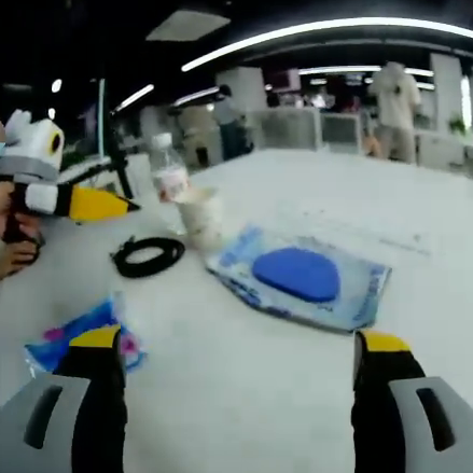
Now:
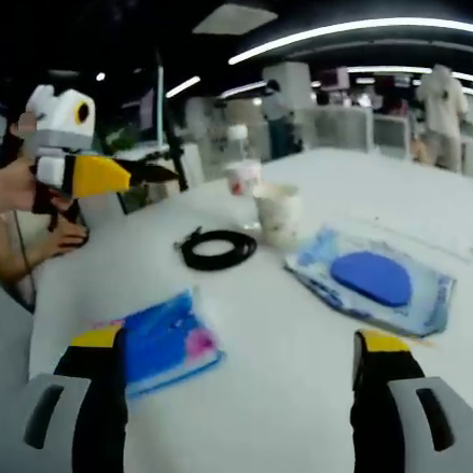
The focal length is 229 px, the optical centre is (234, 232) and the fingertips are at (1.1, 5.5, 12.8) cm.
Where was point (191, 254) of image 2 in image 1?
[123, 263]
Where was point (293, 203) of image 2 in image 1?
[213, 204]
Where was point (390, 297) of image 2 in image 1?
[314, 293]
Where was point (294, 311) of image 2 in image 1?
[213, 312]
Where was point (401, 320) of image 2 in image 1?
[324, 315]
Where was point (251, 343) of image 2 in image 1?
[170, 343]
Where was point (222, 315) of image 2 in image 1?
[146, 319]
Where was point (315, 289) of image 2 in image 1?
[234, 288]
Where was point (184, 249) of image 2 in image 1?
[117, 258]
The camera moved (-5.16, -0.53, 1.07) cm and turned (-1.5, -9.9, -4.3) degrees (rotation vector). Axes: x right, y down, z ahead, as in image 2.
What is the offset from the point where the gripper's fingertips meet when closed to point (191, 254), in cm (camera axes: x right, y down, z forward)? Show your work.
In image 1: (123, 263)
Lens distortion: too large to triangulate
Estimated depth ~ 33.3 cm
Right of the camera ~ -6.4 cm
Down from the camera ~ 3.3 cm
Offset = (right, down, depth) - fingertips = (-6.4, 3.3, 33.3) - (1.1, 5.5, 12.8) = (-7.5, -2.2, 20.5) cm
Would the fingertips close on that exact spot? no
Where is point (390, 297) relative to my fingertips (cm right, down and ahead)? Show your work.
In image 1: (314, 293)
Lens distortion: too large to triangulate
Estimated depth ~ 19.4 cm
Right of the camera ~ 16.5 cm
Down from the camera ~ 6.9 cm
Offset = (right, down, depth) - fingertips = (16.5, 6.9, 19.4) - (1.1, 5.5, 12.8) = (15.4, 1.4, 6.6) cm
Would the fingertips close on that exact spot? no
